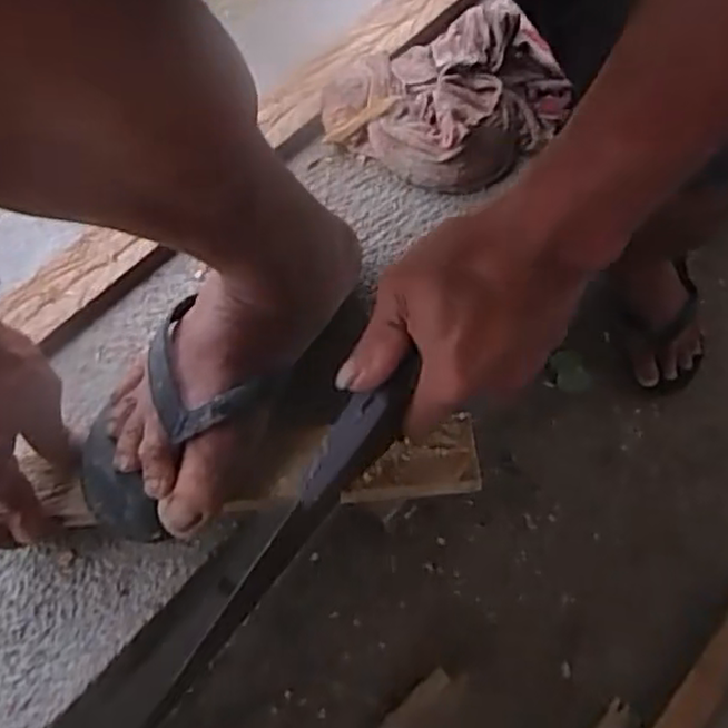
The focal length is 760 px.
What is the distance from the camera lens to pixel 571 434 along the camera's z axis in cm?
98.1

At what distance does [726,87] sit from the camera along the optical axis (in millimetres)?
268

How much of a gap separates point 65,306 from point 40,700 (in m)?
0.243

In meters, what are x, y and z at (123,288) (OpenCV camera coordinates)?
(-0.174, -0.059, 0.551)

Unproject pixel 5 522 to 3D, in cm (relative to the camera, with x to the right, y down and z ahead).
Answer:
(-19.9, 8.3, 44.3)

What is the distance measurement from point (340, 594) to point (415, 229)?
51.4 cm

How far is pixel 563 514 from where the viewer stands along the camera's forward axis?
0.936m

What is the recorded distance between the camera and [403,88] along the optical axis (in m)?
0.591

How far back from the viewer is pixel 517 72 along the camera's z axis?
1.947ft

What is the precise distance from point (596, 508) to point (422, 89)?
56.7 cm

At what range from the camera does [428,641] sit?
886 mm

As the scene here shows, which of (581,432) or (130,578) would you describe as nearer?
(130,578)

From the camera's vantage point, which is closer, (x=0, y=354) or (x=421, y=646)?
(x=0, y=354)

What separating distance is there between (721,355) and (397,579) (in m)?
0.524

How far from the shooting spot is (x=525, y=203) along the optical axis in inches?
12.60

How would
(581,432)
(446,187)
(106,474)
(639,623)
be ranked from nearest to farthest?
(106,474)
(446,187)
(639,623)
(581,432)

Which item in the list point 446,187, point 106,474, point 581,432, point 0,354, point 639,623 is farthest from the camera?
point 581,432

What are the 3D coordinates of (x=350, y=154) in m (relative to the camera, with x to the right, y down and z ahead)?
(-0.010, -0.174, 0.597)

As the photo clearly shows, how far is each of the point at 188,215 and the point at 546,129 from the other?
0.359m

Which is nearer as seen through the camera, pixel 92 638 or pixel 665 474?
pixel 92 638

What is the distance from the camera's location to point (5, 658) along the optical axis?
454 millimetres

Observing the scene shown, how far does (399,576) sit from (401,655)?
0.084 m

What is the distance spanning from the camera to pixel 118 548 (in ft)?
1.565
